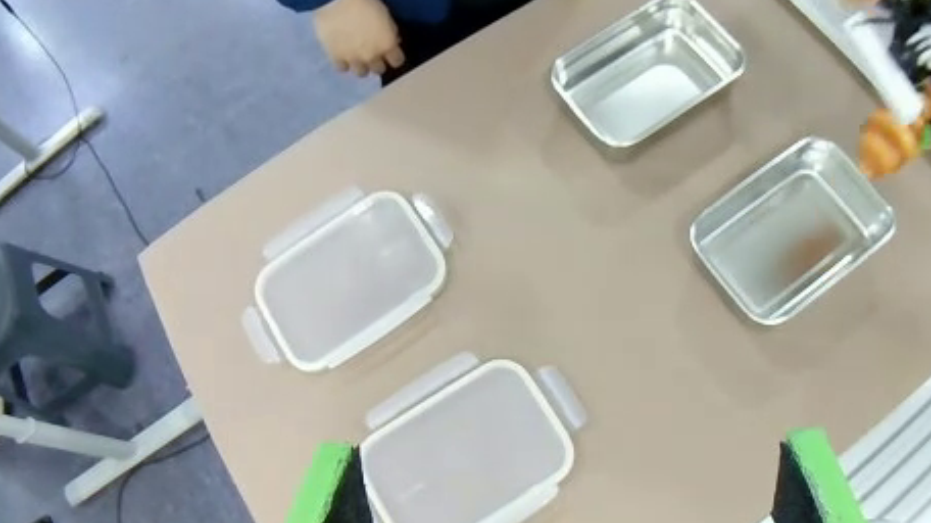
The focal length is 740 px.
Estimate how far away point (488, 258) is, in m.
0.73
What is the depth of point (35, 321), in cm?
125.5
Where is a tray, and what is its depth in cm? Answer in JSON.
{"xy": [662, 60], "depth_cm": 80.5}
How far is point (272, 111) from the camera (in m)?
1.83
